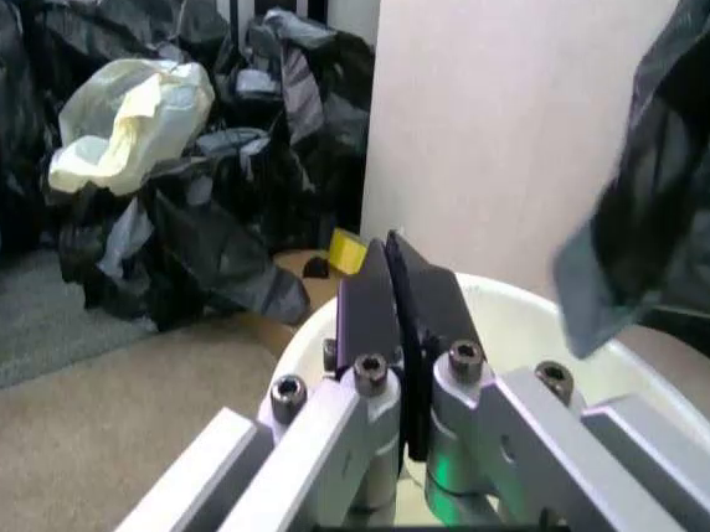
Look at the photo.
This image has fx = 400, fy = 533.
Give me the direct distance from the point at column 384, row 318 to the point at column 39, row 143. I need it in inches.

37.4 in

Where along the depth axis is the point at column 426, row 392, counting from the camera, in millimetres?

97 mm

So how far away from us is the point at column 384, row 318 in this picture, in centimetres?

10.5 cm

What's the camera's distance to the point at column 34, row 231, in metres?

0.809 m

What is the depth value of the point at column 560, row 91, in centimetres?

46.6 cm

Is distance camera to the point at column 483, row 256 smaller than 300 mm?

Nope

